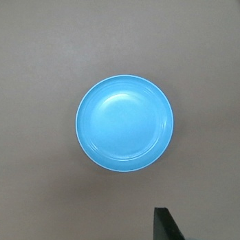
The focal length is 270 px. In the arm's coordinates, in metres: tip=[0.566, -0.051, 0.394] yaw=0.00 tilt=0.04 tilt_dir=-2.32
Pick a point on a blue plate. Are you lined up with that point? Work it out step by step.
Blue plate: at (124, 122)
Going straight down, the gripper lands at: (93, 120)
Offset right in the image ≈ 0.065 m
Offset up in the image ≈ -0.006 m
Image right, in the arm's axes = (cos(yaw), sin(yaw)) = (cos(0.00), sin(0.00)) = (1.000, 0.000)
Image up, in the arm's axes = (-sin(yaw), cos(yaw)) = (0.000, 1.000)
Move = offset right × image right + offset up × image up = 0.065 × (1.000, 0.000) + (-0.006) × (0.000, 1.000) = (0.065, -0.006) m
Goal = tip + move = (0.566, -0.051) + (0.065, -0.006) = (0.631, -0.057) m
Length of the move = √(0.065² + (-0.006)²) = 0.065 m
Lined up (within 0.02 m)? 0.065 ≥ 0.02, so no
